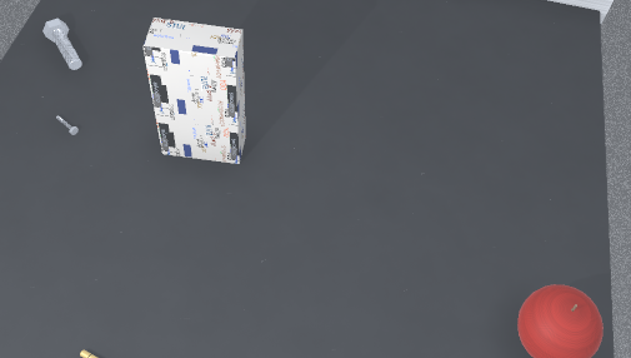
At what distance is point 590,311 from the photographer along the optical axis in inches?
27.25

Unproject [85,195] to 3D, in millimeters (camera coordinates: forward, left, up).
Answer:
(817, 247, -18)

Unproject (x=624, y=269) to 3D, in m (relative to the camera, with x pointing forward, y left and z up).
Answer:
(1.810, -0.769, -0.226)

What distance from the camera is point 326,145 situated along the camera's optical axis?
2.866ft

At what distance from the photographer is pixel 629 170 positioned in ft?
6.51

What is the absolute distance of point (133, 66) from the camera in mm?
925

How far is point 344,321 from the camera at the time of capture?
751mm

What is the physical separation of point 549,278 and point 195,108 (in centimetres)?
41.8

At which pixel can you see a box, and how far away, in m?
(198, 89), 0.752 m

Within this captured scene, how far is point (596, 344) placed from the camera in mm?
691

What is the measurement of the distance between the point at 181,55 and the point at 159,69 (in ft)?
0.11

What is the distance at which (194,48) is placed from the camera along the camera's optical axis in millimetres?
712

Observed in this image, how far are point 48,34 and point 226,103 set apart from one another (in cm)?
30.4

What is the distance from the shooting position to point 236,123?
0.79 meters

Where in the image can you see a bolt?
[59,36]
